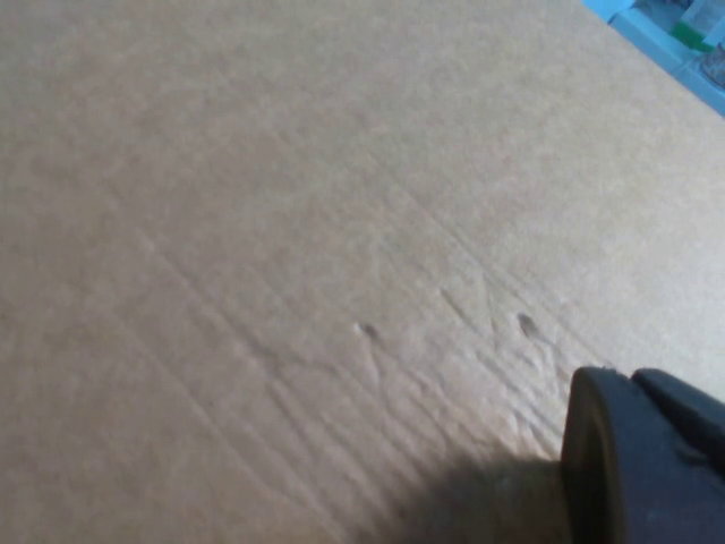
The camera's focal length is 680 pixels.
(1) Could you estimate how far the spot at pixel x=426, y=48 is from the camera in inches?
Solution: 11.2 inches
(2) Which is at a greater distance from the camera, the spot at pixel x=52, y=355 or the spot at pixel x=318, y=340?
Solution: the spot at pixel x=318, y=340
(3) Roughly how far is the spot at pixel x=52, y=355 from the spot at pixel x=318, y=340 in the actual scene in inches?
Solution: 2.4 inches
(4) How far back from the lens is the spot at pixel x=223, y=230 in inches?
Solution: 7.3 inches
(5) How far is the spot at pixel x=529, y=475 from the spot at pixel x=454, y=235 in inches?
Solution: 3.1 inches
